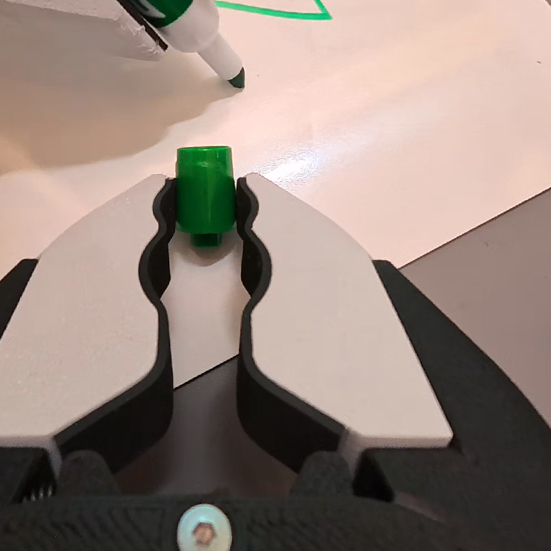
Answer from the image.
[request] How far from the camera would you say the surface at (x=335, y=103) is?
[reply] 0.153 metres
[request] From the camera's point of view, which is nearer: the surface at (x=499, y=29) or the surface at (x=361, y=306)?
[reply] the surface at (x=361, y=306)
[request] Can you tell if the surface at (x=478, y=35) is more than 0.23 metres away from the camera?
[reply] no
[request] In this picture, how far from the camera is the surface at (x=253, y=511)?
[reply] 0.056 metres
